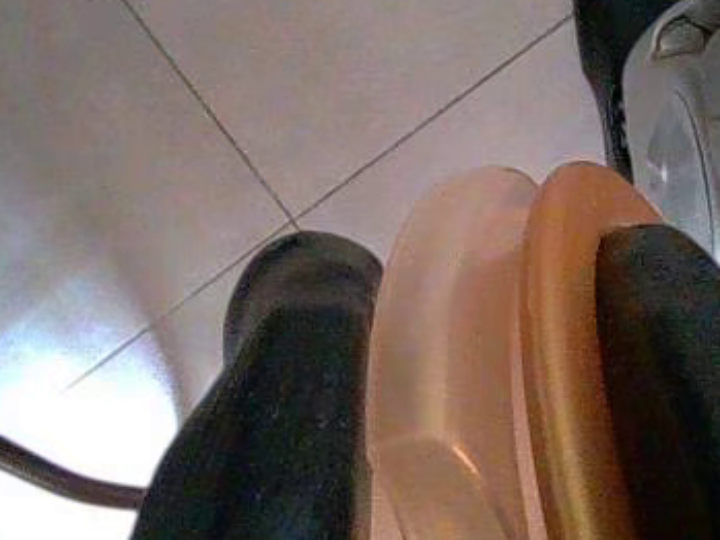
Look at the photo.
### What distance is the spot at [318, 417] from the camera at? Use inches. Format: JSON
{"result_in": 2.5}

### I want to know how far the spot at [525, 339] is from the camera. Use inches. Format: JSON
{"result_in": 3.1}

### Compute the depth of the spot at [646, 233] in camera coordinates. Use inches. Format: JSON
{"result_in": 3.2}

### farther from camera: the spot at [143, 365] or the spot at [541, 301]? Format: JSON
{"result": "spot at [143, 365]"}

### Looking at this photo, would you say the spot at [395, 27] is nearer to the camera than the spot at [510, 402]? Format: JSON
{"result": false}

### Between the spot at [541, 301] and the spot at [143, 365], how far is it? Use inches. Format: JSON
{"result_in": 24.6}

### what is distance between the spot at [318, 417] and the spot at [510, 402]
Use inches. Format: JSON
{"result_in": 0.8}

